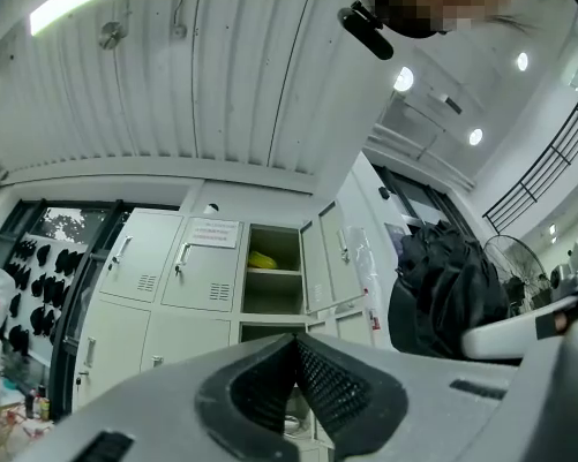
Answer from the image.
Input: how far the white sheet @ column 218, row 231 from point column 284, row 174
No need to be exact. Reply in plain English.
Output: The vector from the white sheet @ column 218, row 231 to point column 284, row 174 has a length of 1.2 m.
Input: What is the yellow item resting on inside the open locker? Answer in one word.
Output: Shelf
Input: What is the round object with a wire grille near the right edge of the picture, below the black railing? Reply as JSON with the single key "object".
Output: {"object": "fan"}
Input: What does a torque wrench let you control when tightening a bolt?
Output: How much turning force is applied
Input: Is the white sheet @ column 218, row 231 farther from the camera than point column 320, row 103, or is it the other way around? Reply in plain English.
Output: Between the white sheet @ column 218, row 231 and point column 320, row 103, the object deeper in the scene is point column 320, row 103.
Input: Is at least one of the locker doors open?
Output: Yes, one is open.
